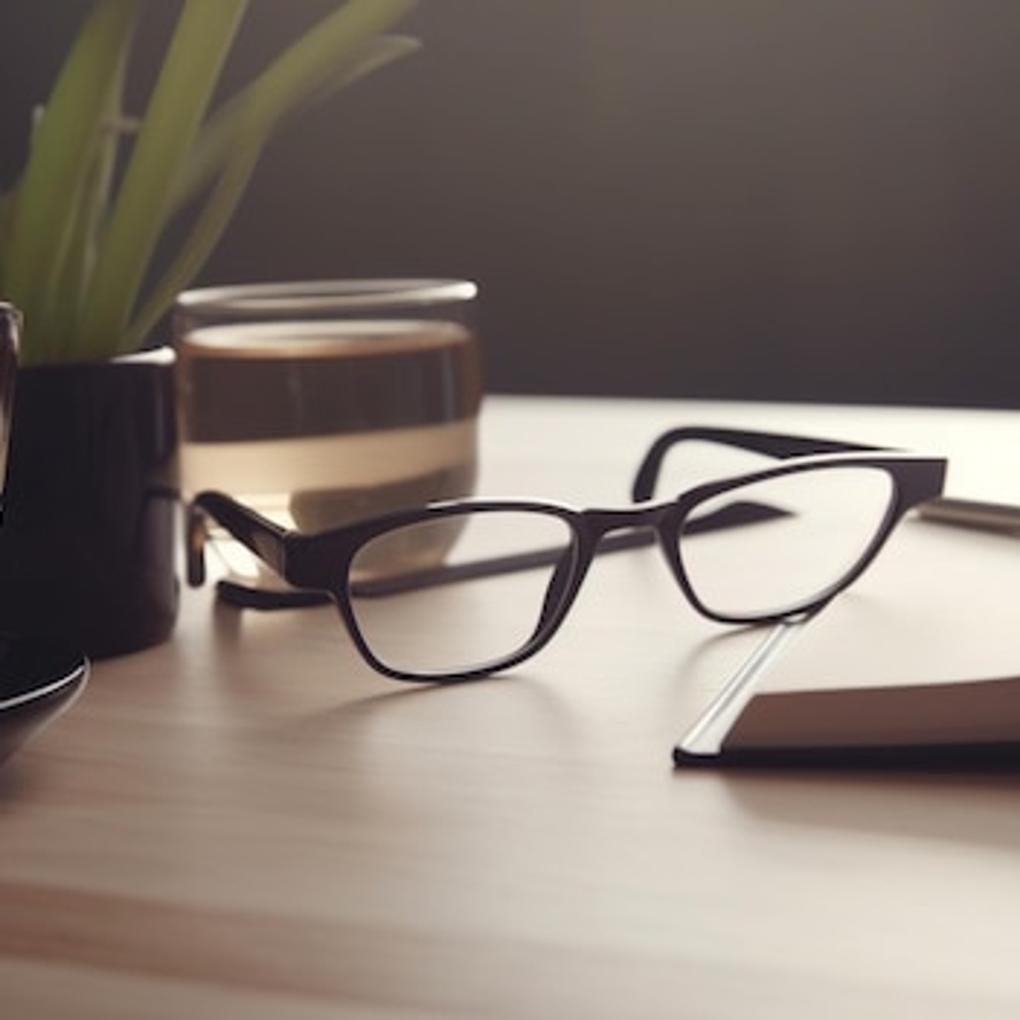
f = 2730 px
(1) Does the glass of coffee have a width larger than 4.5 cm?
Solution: yes
